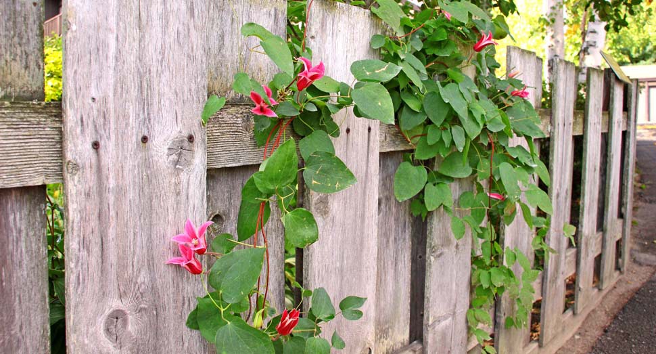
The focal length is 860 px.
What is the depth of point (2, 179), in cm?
87.5
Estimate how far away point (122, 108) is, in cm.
92.8
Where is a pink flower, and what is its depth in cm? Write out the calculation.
Pixel: (193, 237)
Endpoints: (171, 239), (204, 235)
Apparent size = √((204 - 171)² + (239 - 235)²) = 33 px
True size ≈ 3.7 cm
Distance = focal length · true size / apparent size = 860 · 3.7 / 33 = 96.4 cm
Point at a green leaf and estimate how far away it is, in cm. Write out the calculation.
Pixel: (237, 273)
Endpoints: (219, 292), (260, 248)
Apparent size = √((260 - 219)² + (292 - 248)²) = 60 px
True size ≈ 6.6 cm
Distance = focal length · true size / apparent size = 860 · 6.6 / 60 = 94.6 cm
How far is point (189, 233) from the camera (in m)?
0.963
